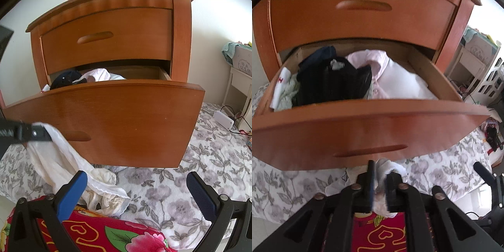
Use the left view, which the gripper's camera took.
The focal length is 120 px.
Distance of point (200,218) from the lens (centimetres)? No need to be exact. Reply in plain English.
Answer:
In camera coordinates, point (200,218) has a depth of 18 centimetres.
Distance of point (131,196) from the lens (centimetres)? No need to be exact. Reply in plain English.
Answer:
In camera coordinates, point (131,196) has a depth of 27 centimetres.
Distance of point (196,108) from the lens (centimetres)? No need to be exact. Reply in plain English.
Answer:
In camera coordinates, point (196,108) has a depth of 12 centimetres.
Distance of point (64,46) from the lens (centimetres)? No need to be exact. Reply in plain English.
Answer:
In camera coordinates, point (64,46) has a depth of 25 centimetres.
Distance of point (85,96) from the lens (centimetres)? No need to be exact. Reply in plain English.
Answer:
In camera coordinates, point (85,96) has a depth of 13 centimetres.
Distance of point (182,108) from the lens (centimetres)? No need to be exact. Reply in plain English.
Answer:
In camera coordinates, point (182,108) has a depth of 12 centimetres.
